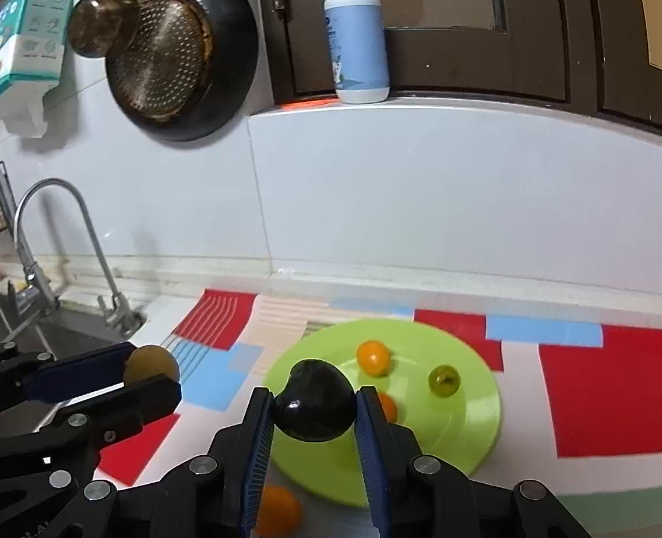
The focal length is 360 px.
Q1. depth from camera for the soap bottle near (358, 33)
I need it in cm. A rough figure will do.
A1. It's roughly 31 cm from the lens.

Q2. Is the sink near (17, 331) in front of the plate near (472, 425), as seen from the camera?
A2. No

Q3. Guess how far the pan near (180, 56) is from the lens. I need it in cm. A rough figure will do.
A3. 31 cm, roughly.

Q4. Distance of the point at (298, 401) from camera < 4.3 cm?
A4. No

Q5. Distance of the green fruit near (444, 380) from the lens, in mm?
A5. It's about 298 mm away.

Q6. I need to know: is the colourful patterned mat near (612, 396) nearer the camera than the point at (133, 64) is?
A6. Yes

